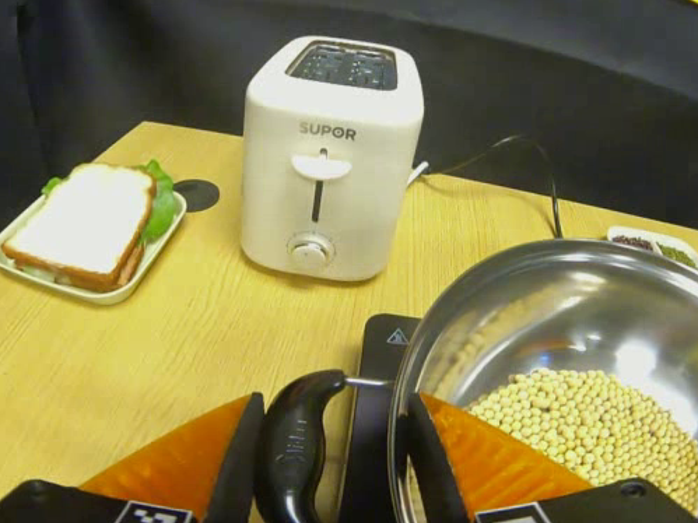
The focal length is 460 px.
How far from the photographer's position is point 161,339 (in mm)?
275

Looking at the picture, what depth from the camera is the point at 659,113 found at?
51.4 cm

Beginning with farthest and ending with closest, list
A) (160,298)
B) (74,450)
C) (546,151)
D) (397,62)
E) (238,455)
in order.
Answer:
(546,151)
(397,62)
(160,298)
(74,450)
(238,455)

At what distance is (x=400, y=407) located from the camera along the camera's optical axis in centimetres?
14.6

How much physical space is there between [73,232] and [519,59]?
55.8 centimetres

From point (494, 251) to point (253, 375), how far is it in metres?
0.267

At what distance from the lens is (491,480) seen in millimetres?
94

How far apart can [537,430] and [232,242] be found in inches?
10.93

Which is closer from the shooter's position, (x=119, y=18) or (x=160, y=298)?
(x=160, y=298)

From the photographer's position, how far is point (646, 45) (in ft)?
1.515

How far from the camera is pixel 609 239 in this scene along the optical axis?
45.0 centimetres

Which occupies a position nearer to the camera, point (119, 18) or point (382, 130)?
point (382, 130)

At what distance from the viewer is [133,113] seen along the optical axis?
540mm

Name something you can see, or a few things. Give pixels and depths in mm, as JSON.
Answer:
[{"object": "black induction cooktop", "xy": [378, 360], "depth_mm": 249}, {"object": "sandwich", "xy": [90, 225], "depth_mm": 281}, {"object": "white toaster", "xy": [330, 160], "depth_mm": 267}, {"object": "wooden table", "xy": [17, 389], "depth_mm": 213}, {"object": "steel pot", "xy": [688, 360], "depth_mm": 217}]

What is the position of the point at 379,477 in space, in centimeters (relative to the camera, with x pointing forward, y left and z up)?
(18.5, -1.4, -11.4)

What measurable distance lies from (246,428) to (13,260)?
0.257 meters

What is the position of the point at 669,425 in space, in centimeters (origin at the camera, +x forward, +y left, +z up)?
(19.6, -18.5, -11.6)

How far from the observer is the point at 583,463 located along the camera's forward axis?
17.8 centimetres
